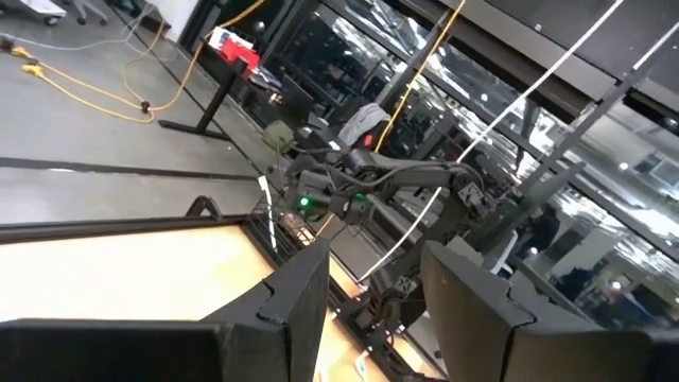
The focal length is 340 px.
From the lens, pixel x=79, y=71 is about 8.6 feet away.
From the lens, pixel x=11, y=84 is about 6.6 feet away.
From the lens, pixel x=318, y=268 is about 0.3 feet away.
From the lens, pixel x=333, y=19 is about 13.4 feet away.
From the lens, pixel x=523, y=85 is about 9.9 feet away.
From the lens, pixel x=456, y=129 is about 3.9 feet away.
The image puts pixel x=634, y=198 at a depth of 9.6 feet.
